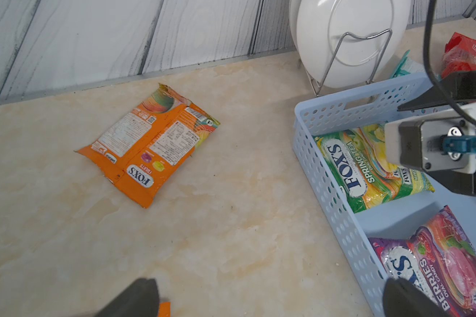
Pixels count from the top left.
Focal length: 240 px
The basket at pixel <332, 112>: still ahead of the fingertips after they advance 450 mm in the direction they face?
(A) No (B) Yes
(A) No

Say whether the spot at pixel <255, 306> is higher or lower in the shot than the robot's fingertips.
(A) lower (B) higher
(A) lower

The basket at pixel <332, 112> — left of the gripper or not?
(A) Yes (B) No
(B) No

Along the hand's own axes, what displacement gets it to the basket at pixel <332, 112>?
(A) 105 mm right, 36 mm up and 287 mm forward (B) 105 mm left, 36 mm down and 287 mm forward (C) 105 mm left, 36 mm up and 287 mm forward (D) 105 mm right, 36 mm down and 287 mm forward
(D) 105 mm right, 36 mm down and 287 mm forward

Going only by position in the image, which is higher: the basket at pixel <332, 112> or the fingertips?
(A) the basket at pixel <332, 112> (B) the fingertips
(A) the basket at pixel <332, 112>

